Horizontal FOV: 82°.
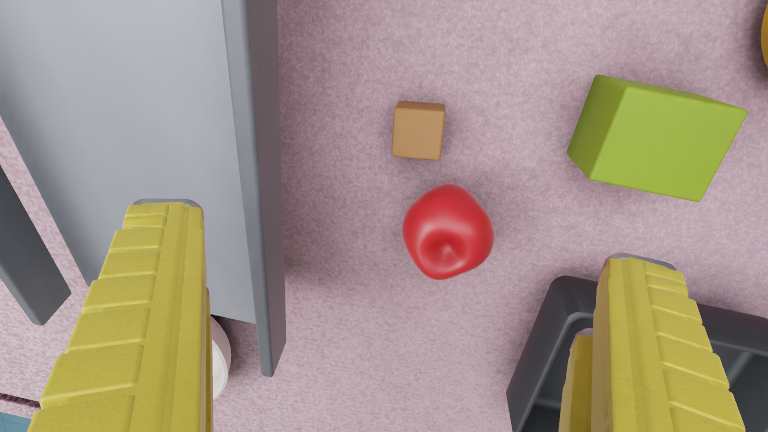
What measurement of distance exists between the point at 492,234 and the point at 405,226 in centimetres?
5.2

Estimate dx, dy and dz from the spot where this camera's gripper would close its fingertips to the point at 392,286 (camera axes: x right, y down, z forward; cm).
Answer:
(0.2, 3.2, 19.2)

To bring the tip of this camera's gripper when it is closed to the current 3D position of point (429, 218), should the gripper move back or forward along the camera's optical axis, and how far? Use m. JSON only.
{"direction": "forward", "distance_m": 0.106}

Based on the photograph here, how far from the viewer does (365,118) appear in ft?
0.94

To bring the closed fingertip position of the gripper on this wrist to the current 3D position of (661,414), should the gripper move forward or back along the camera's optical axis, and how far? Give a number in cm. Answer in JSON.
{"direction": "back", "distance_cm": 6.7}

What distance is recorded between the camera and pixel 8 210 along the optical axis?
236mm

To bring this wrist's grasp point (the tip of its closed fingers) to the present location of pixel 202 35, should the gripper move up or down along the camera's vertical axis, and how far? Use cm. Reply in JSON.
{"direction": "up", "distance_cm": 9.3}

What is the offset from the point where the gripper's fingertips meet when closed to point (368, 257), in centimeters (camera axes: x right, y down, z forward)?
(-1.6, 0.9, 18.3)

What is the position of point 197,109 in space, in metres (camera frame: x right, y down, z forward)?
(-0.083, -0.048, 0.196)

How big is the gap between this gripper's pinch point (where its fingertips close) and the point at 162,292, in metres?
0.07

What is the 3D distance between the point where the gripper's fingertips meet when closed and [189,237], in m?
0.07

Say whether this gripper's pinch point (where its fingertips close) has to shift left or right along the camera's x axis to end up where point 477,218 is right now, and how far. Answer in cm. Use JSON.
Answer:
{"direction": "right", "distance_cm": 4.9}

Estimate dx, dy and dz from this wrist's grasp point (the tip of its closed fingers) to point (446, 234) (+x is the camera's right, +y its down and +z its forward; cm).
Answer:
(3.1, -1.1, 10.6)

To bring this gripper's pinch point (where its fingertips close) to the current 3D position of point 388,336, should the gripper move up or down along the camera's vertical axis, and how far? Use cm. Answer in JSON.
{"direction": "down", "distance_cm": 7.6}

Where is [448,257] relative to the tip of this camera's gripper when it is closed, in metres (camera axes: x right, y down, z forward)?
(0.034, 0.003, 0.118)

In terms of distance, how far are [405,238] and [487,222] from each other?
0.05 metres

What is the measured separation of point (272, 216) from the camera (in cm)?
19.8

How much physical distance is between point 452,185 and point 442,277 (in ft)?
0.18

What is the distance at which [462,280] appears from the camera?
0.33m

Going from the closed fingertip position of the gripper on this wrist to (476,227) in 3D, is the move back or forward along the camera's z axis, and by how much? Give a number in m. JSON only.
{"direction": "forward", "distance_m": 0.103}
